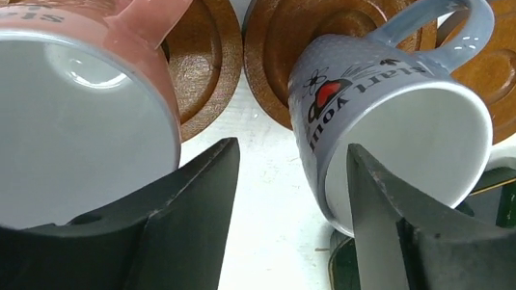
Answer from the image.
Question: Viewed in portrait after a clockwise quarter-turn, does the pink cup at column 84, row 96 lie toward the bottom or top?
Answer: top

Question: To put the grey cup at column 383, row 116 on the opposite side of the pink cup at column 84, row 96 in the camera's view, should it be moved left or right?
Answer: left

